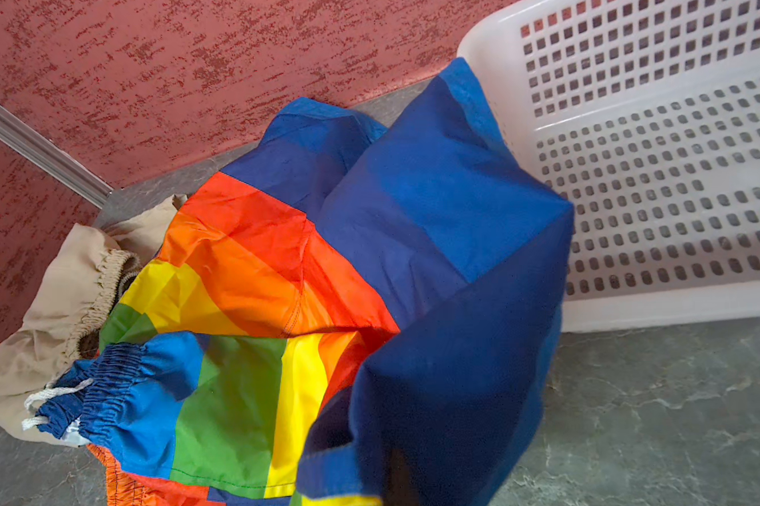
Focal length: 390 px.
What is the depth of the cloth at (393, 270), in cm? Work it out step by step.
Actual size ≈ 29.1 cm
Opposite edges: (232, 501), (496, 125)
Size in the image = √((496 - 232)² + (501 - 125)²) = 459 px
Depth = focal length × actual size / size in the image = 390 × 29.1 / 459 = 24.7 cm
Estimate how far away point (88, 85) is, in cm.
61.2
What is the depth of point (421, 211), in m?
0.229
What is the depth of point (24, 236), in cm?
70.3
